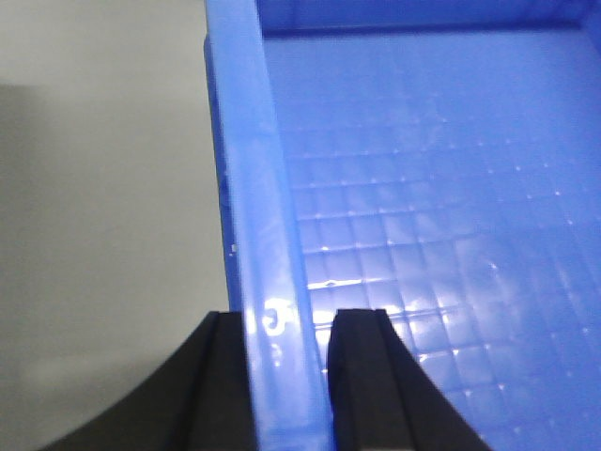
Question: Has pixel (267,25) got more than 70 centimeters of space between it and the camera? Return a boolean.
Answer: false

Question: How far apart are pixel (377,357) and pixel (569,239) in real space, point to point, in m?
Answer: About 0.273 meters apart.

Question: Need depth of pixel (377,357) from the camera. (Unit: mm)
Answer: About 89 millimeters from the camera.

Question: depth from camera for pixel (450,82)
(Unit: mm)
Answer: Roughly 326 millimeters from the viewpoint.

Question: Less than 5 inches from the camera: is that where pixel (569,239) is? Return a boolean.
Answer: false

